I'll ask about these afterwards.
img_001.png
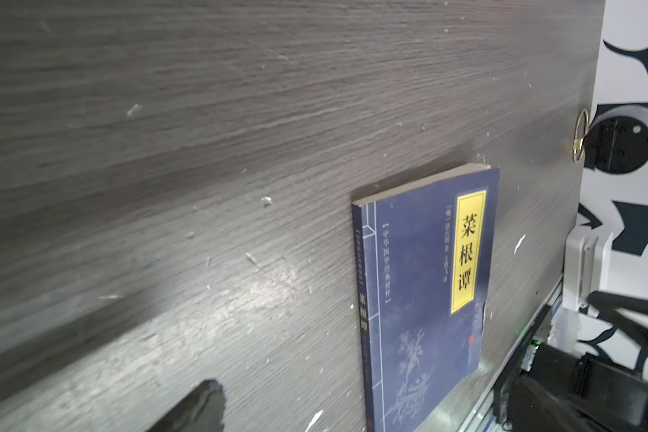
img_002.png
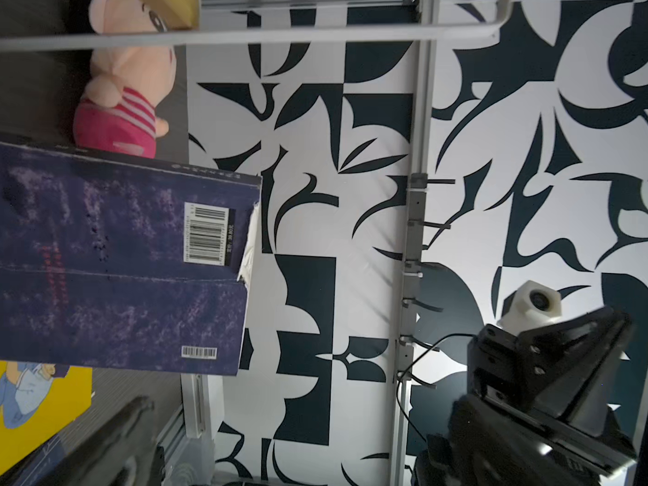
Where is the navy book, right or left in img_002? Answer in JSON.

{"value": "left"}

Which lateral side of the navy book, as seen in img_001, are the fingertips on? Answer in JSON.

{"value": "left"}

